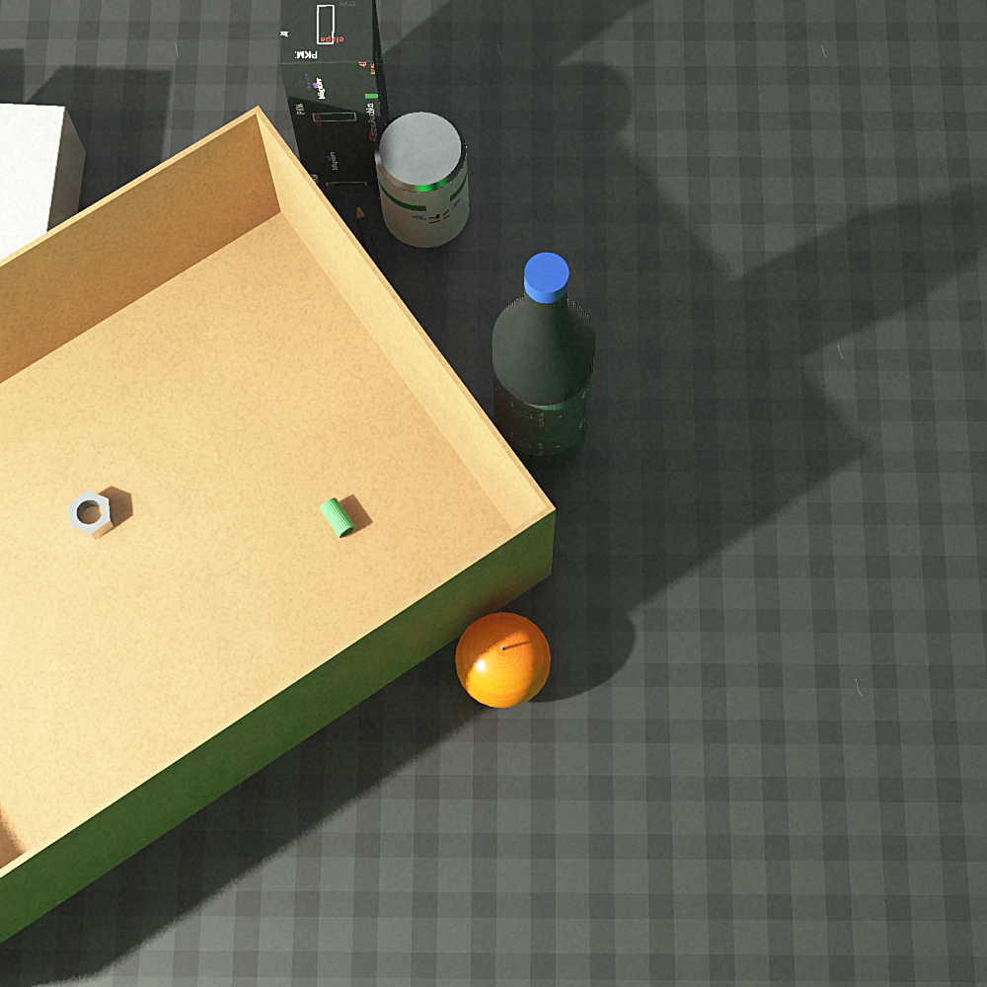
Prompt: need distance the bottle seen at (543,368) to the nut seen at (82,506)
Response: 0.42 m

Prompt: Tell me how far into the scene the box seen at (334,87) sits, measured from the camera.
Response: 1.49 m

Prompt: Say the depth of the can seen at (422,178).
Response: 1.52 m

Prompt: Depth of the nut seen at (82,506) from the viewer?
Response: 1.54 m

Prompt: How much larger is the depth of the point at (940,129) than that of the bottle seen at (543,368)?
Response: 0.29 m

